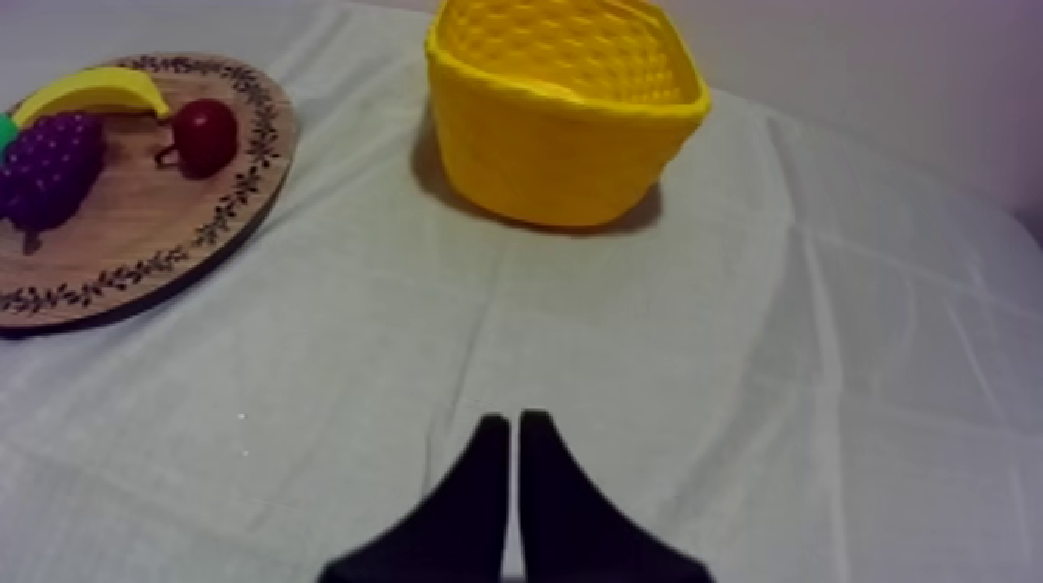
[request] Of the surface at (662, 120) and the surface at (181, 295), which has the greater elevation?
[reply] The surface at (662, 120)
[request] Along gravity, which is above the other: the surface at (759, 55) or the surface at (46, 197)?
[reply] The surface at (759, 55)
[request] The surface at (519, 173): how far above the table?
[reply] 4.4 cm
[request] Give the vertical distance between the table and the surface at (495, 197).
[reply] 1.6 cm
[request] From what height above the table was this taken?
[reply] 25.7 cm
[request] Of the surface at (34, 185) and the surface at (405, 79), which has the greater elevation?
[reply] The surface at (34, 185)
